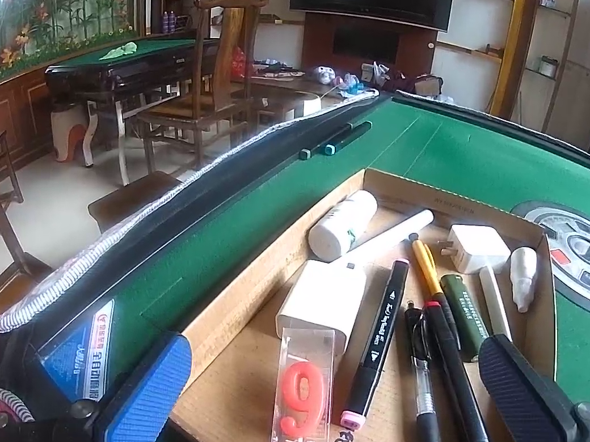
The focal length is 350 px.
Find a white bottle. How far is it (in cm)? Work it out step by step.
Pixel: (343, 224)
Endpoints: (329, 211), (357, 239)
Apparent size = √((357 − 329)² + (239 − 211)²) = 40 px
Physical size ≈ 3.3 cm
Distance from the camera = focal length × physical size ÷ apparent size = 350 × 3.3 ÷ 40 = 28.9 cm
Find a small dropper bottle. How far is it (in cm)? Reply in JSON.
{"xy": [523, 276], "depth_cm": 26.7}
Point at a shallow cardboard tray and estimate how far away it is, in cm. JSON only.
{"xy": [239, 296], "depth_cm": 21.7}
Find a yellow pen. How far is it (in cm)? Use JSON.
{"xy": [426, 266], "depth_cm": 28.2}
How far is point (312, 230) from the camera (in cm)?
27.9
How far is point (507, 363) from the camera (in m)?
0.09
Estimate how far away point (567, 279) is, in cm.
30.4
